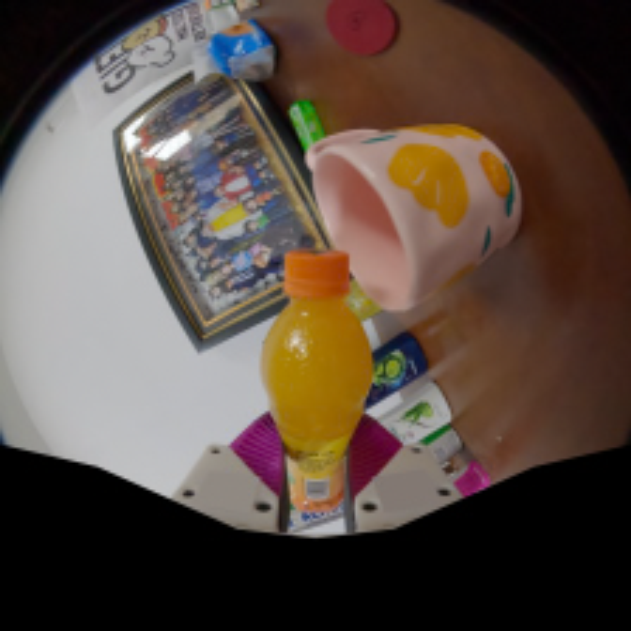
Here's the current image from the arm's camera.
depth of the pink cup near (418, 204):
77 mm
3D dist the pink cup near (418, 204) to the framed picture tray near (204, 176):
438 mm
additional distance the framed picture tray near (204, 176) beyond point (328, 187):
232 mm
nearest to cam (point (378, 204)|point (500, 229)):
point (500, 229)
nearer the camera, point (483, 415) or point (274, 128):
point (483, 415)
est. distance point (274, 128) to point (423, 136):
371 mm
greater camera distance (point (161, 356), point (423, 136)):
point (161, 356)
